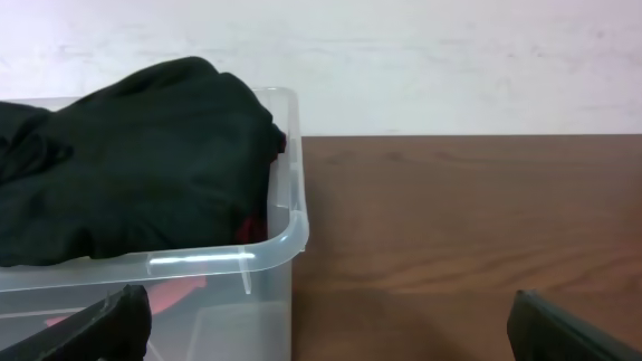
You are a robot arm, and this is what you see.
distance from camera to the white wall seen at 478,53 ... 21.7 in
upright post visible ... no
